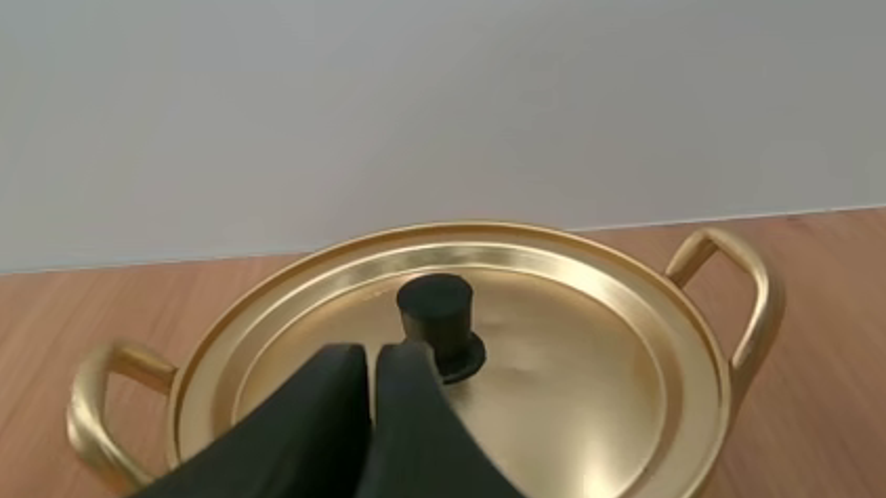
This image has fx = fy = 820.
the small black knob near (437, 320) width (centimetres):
2.0
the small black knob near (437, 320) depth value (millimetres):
240
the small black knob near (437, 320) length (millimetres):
34
